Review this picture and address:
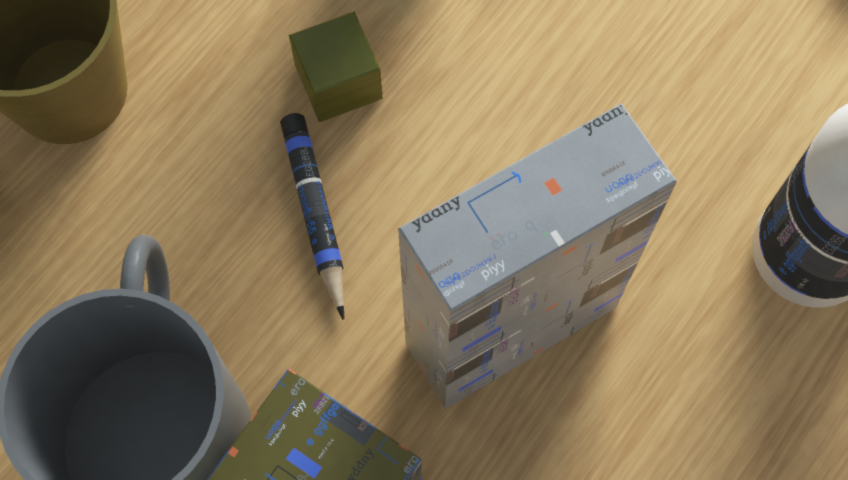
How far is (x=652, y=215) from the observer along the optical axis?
19.94 inches

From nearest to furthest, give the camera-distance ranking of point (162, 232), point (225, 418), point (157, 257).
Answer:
point (225, 418), point (157, 257), point (162, 232)

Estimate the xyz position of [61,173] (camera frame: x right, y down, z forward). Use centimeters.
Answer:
(-18.3, -3.4, 66.2)

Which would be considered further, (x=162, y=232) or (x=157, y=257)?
(x=162, y=232)

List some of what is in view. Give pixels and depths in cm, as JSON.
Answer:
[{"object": "marker", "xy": [314, 206], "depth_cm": 64.2}, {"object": "box", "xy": [529, 253], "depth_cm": 47.0}]

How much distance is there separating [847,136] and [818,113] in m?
0.149

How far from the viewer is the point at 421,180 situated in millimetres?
660

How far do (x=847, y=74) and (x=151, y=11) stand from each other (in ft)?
1.197

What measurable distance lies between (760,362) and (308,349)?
21.7 cm

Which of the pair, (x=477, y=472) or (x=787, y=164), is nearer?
(x=477, y=472)

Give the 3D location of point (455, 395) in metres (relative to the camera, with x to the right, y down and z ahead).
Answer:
(0.015, 0.072, 0.605)

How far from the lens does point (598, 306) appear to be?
0.608 meters

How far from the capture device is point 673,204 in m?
0.655

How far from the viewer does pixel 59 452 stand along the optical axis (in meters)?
0.601

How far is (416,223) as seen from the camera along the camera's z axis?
474 mm

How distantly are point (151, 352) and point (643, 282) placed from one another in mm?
240

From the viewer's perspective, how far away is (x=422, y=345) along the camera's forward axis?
1.895 feet

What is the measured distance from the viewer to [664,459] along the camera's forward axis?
613 millimetres
